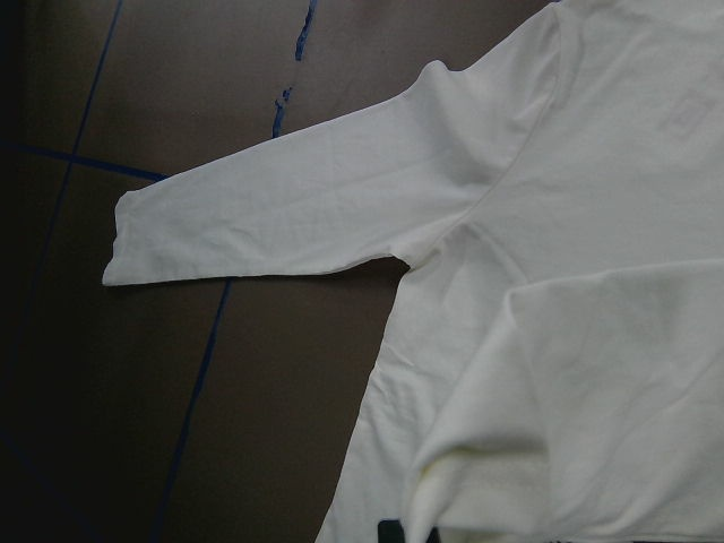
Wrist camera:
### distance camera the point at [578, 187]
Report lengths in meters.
0.341 meters

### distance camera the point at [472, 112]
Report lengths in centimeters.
39.5 centimeters

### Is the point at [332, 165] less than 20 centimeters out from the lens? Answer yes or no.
No

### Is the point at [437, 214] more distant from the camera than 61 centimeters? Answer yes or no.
No

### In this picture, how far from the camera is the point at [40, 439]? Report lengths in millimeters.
667 millimeters

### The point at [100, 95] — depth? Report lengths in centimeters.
73.8 centimeters

